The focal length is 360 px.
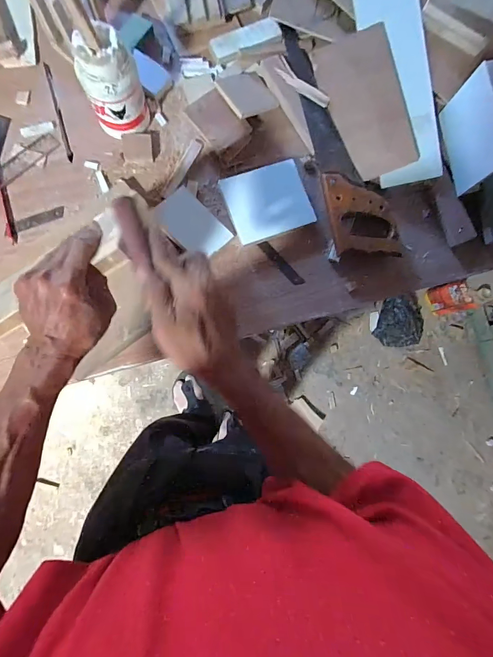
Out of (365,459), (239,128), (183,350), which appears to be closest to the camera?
(183,350)

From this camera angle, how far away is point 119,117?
0.55 meters

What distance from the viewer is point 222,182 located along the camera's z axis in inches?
22.86

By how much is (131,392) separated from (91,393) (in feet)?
0.43

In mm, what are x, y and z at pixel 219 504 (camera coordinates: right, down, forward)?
(-28, 188, 374)

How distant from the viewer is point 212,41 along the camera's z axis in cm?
61.3

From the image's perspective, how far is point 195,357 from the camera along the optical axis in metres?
0.31

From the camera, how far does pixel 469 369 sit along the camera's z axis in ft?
4.53

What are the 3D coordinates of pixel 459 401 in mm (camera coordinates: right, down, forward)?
(829, 288, 1355)

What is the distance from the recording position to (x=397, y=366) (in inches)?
53.73

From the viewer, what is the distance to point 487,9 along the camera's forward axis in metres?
0.57

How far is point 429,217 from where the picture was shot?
24.09 inches

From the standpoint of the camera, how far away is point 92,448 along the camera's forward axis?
48.83 inches

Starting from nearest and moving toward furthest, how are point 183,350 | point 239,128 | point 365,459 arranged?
1. point 183,350
2. point 239,128
3. point 365,459

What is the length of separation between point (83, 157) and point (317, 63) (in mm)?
419

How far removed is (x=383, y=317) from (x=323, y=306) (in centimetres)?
83.1

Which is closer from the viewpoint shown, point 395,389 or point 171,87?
point 171,87

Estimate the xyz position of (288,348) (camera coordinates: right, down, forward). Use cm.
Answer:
(15.5, 7.6, 130.7)

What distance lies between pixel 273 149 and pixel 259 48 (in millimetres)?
165

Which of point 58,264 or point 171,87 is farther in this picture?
point 171,87

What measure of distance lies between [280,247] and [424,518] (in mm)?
430

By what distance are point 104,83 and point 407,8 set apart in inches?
19.89

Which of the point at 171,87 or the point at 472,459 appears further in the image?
the point at 472,459
